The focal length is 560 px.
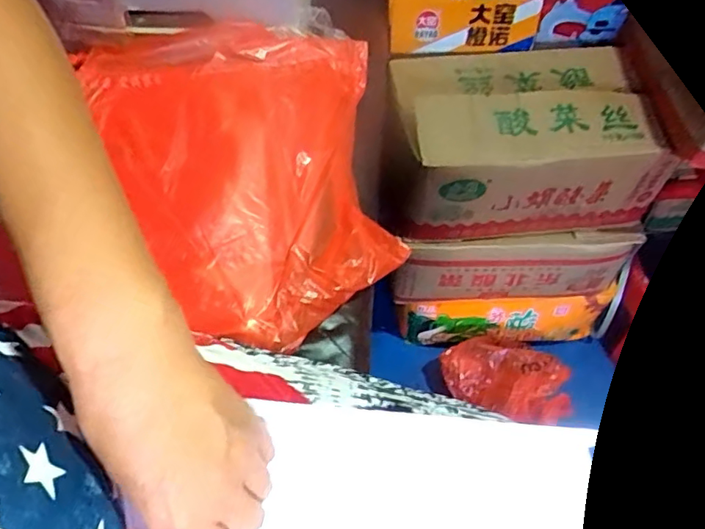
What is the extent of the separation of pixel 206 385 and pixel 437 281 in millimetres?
683

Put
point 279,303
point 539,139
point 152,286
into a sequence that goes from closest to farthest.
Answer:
point 152,286, point 279,303, point 539,139

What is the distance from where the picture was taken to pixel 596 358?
1.111 m

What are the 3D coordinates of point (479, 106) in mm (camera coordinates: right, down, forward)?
(173, -216, 762)

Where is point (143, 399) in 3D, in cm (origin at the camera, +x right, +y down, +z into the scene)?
(-9.5, 6.1, 25.4)

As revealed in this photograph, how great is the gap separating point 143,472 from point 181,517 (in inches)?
1.11

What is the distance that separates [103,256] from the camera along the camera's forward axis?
0.253 m

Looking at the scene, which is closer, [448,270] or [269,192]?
[269,192]

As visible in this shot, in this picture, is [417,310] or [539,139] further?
[417,310]

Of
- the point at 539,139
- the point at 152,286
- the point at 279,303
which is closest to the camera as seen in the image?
the point at 152,286

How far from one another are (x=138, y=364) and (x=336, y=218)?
298 mm

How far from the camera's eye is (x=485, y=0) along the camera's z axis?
82.5 centimetres

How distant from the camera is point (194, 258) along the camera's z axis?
478mm

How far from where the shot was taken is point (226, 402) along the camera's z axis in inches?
11.16

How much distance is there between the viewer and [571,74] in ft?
2.820

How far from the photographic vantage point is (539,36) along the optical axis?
896 millimetres

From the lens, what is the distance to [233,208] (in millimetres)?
497

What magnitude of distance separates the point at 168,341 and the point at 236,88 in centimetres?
38.2

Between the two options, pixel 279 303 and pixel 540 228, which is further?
pixel 540 228

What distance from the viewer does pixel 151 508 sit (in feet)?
0.845

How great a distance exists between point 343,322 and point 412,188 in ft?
0.959

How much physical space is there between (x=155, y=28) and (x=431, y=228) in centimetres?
44.7

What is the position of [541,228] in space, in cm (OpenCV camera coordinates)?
(28.9, -5.4, 85.2)
